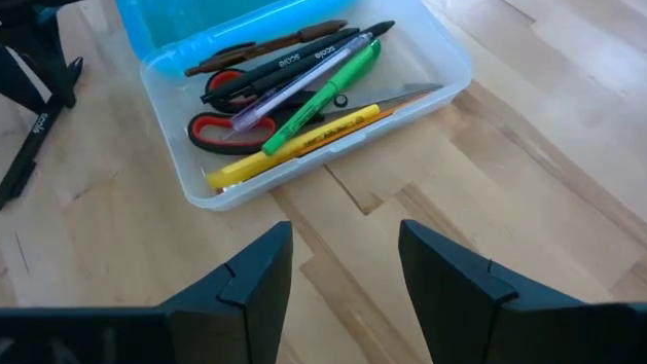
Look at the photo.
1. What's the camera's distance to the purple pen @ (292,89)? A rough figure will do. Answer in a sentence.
Looking through the camera, the purple pen @ (292,89) is about 10 inches away.
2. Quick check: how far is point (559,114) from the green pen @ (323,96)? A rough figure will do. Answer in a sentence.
The green pen @ (323,96) lies at a distance from point (559,114) of about 7 inches.
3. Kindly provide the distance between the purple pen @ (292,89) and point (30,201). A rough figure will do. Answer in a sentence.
Point (30,201) lies at a distance from the purple pen @ (292,89) of about 8 inches.
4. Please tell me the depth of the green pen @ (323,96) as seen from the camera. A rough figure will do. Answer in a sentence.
In this image, the depth of the green pen @ (323,96) is roughly 10 inches.
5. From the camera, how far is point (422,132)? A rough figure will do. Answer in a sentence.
From the lens, point (422,132) is about 10 inches away.
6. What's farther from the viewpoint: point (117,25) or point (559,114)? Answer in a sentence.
Of point (117,25) and point (559,114), the one sitting further away is point (117,25).
